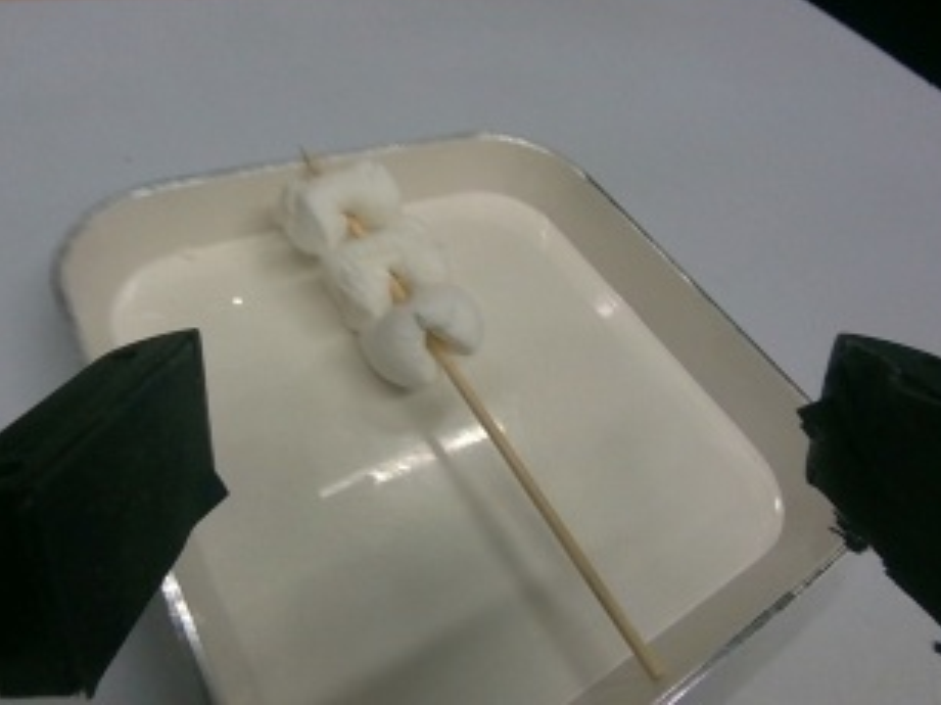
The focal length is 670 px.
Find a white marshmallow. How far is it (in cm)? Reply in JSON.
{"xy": [439, 311], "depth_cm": 15.6}
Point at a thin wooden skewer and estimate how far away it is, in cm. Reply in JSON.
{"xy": [400, 292], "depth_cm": 16.4}
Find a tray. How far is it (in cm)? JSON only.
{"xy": [372, 586], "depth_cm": 13.2}
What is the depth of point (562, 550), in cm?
14.6
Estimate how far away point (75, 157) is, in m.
0.19
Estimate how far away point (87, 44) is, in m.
0.23
